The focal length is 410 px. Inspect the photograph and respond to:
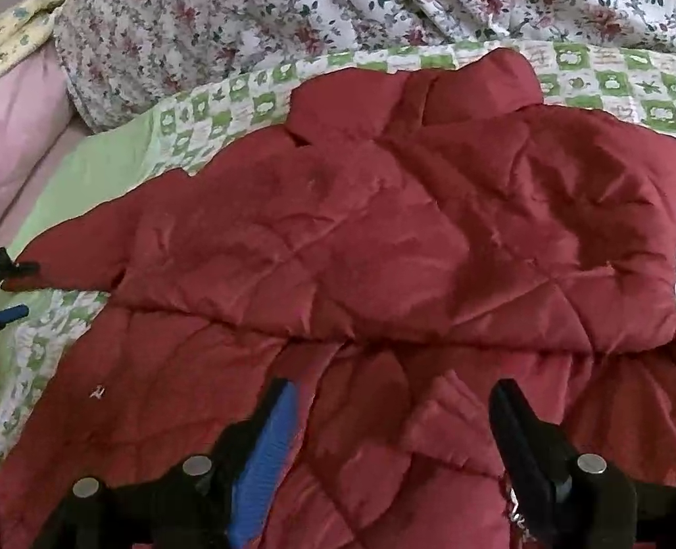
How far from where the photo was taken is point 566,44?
1.143ft

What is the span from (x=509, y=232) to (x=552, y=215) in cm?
2.8

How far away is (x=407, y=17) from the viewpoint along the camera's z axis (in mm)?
415

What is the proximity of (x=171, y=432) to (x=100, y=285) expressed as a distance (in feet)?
0.805

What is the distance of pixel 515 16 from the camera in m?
0.369

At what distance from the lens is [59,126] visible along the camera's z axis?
684mm

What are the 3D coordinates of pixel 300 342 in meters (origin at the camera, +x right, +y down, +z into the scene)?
(-0.023, 0.040, 0.236)

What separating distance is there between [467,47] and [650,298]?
376mm

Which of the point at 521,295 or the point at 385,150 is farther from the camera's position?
the point at 385,150

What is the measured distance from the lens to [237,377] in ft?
0.772

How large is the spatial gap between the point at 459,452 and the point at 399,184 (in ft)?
0.559

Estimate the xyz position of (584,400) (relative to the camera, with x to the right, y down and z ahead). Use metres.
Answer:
(0.109, 0.057, 0.151)

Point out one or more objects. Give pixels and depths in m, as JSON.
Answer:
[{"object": "red quilted jacket", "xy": [402, 251], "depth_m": 0.220}]

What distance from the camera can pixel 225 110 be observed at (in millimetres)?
548

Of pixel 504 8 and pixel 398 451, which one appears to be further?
pixel 504 8

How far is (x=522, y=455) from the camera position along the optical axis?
0.077 metres

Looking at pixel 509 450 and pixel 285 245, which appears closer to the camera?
pixel 509 450

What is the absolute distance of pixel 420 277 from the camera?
0.205 meters
